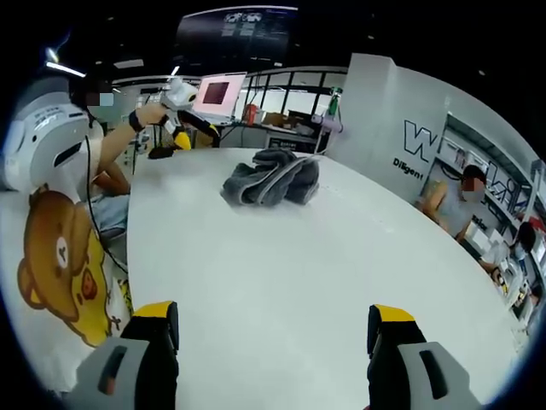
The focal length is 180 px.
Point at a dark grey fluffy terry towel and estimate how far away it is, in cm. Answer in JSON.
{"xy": [281, 175], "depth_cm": 39.8}
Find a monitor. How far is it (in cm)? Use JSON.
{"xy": [218, 90], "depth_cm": 65.7}
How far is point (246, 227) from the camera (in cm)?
33.1
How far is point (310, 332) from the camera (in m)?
0.183
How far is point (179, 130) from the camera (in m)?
0.321
